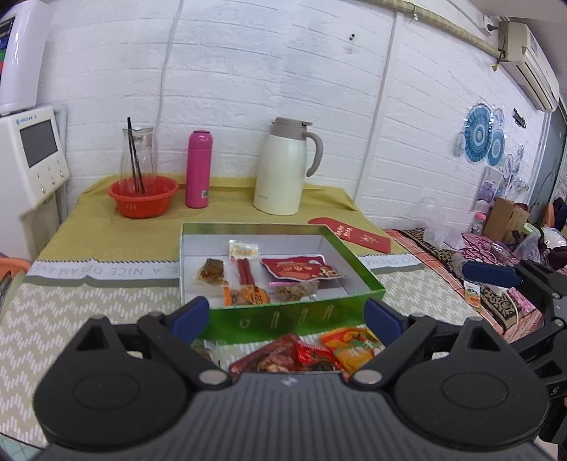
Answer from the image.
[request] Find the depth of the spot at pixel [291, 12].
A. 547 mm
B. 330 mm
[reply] A
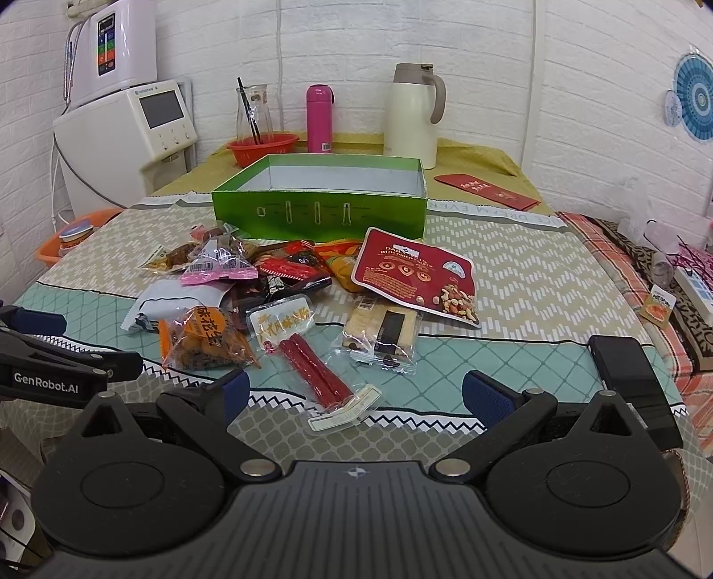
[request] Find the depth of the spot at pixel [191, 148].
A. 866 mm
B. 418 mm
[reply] A
